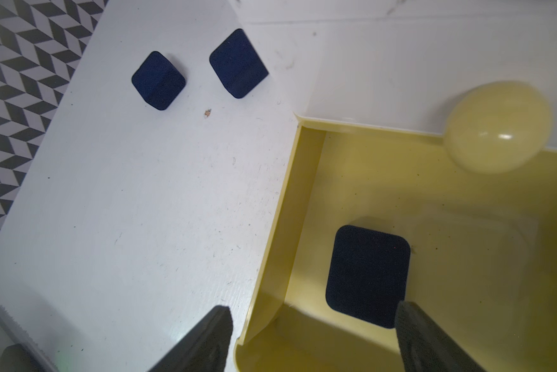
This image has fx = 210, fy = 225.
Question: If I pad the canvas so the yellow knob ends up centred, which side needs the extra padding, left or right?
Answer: right

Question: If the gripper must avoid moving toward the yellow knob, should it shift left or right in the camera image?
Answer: left

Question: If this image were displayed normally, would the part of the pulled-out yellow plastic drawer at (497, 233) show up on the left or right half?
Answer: right

